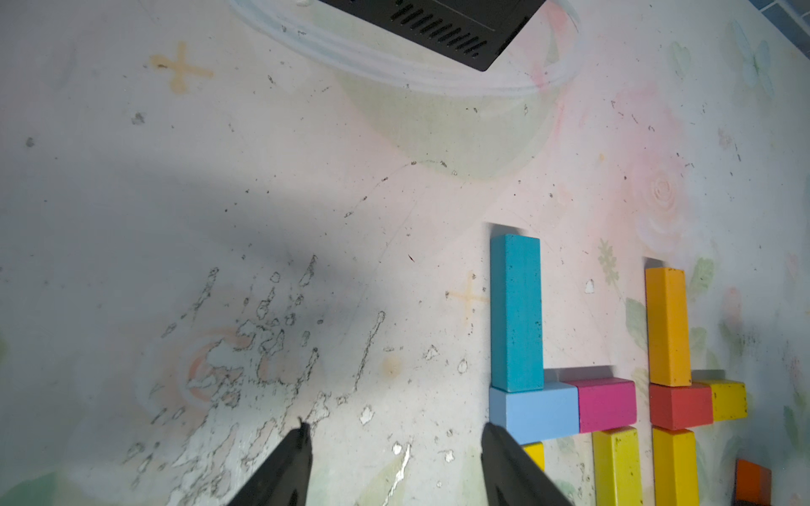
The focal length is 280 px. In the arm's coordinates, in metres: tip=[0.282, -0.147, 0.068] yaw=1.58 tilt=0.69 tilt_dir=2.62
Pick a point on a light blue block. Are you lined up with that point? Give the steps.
Light blue block: pixel (516, 341)
Where the gripper would land if lowered straight down: (355, 380)
Gap right in the picture: about 0.092 m
Gap up in the picture: about 0.015 m
Picture right, in the arm's axes = (cos(yaw), sin(yaw)) = (cos(1.58), sin(1.58)) = (-0.009, 1.000)
Picture up, in the arm's axes = (-sin(yaw), cos(yaw)) = (-1.000, -0.009)
Move = gap right * picture right + gap up * picture up = 0.092 * (-0.009, 1.000) + 0.015 * (-1.000, -0.009) = (-0.016, 0.092) m
Target = tip + move = (0.282, -0.147) + (-0.016, 0.092) = (0.266, -0.055) m
Distance to move = sqrt((-0.016)^2 + 0.092^2) = 0.093 m
Lined up (within 0.02 m)? 0.093 >= 0.02, so no
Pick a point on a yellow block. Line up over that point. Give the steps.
Yellow block: pixel (617, 464)
Where the gripper would land if lowered straight down: (355, 380)
Gap right in the picture: about 0.178 m
Gap up in the picture: about -0.067 m
Picture right, in the arm's axes = (cos(yaw), sin(yaw)) = (cos(1.58), sin(1.58)) = (-0.009, 1.000)
Picture up, in the arm's axes = (-sin(yaw), cos(yaw)) = (-1.000, -0.009)
Move = gap right * picture right + gap up * picture up = 0.178 * (-0.009, 1.000) + (-0.067) * (-1.000, -0.009) = (0.065, 0.179) m
Target = tip + move = (0.282, -0.147) + (0.065, 0.179) = (0.347, 0.032) m
Distance to move = sqrt(0.065^2 + 0.179^2) = 0.190 m
Lined up to begin with (within 0.02 m)? 0.190 >= 0.02, so no
